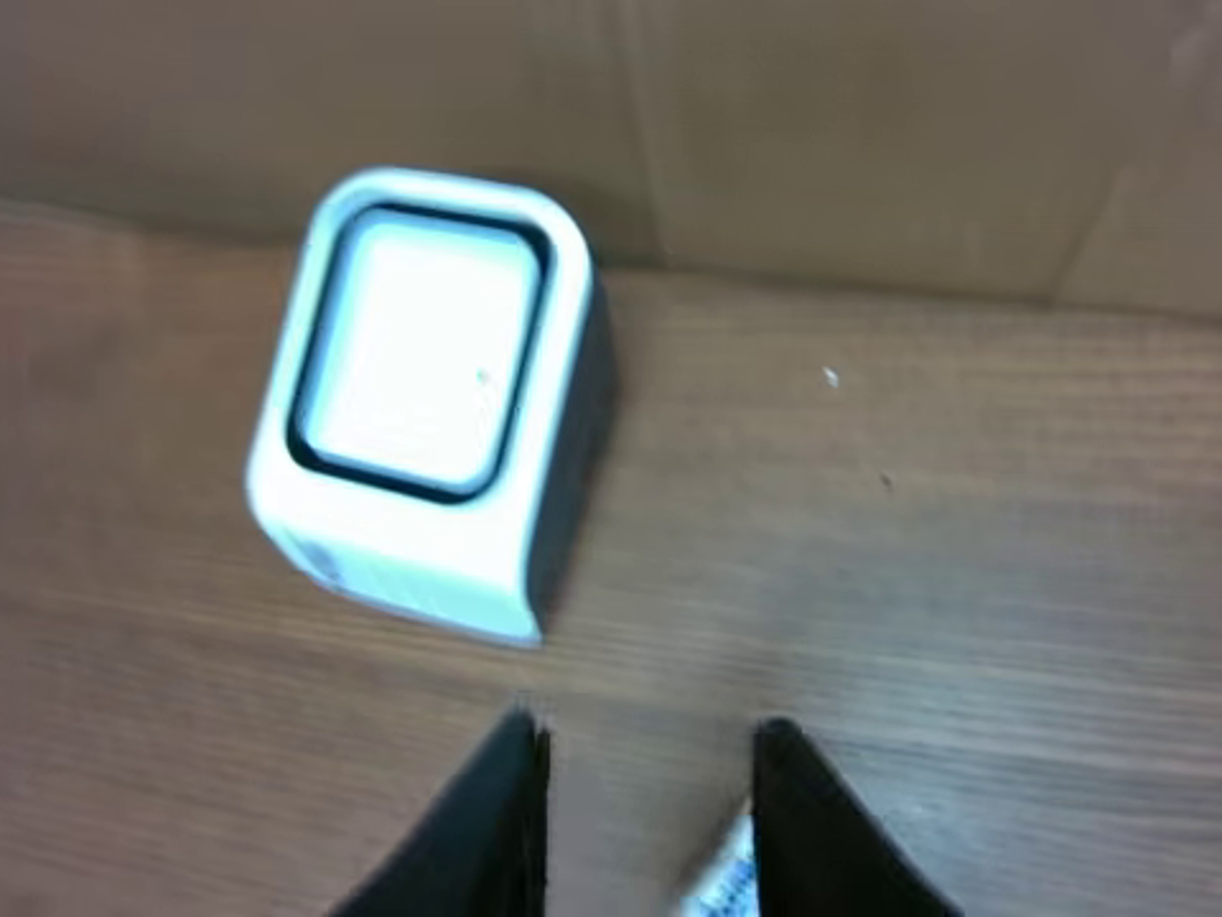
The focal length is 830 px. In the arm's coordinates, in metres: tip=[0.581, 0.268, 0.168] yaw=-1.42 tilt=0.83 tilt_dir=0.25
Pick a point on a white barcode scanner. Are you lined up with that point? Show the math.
White barcode scanner: pixel (434, 424)
Spot straight below the gripper: (733, 784)
Error right in the picture ≈ -0.080 m
Error up in the picture ≈ 0.093 m
Picture right, in the arm's axes = (cos(yaw), sin(yaw)) = (cos(-1.42), sin(-1.42)) = (0.150, -0.989)
Picture up, in the arm's axes = (-sin(yaw), cos(yaw)) = (0.989, 0.150)
Move = error right · picture right + error up · picture up = -0.080 · (0.150, -0.989) + 0.093 · (0.989, 0.150) = (0.080, 0.093) m
Goal = tip + move = (0.581, 0.268) + (0.080, 0.093) = (0.661, 0.361) m
Length of the move = √(0.080² + 0.093²) = 0.123 m
Lined up (within 0.02 m)? 0.123 ≥ 0.02, so no
